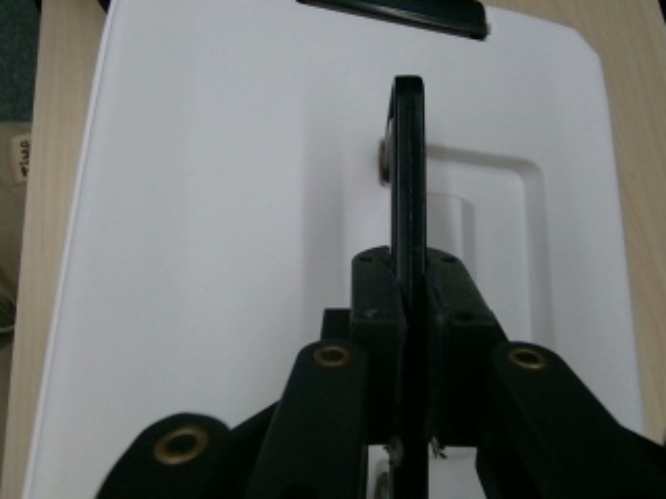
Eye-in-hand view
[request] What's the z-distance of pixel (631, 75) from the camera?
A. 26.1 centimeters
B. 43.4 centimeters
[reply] B.
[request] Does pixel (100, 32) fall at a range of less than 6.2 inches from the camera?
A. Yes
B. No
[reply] B.
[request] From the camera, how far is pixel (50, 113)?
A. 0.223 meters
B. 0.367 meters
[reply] B.
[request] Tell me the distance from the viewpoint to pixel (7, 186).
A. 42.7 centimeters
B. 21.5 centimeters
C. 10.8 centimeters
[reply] A.
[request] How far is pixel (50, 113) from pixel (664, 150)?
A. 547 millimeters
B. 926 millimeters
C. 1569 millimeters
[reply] A.
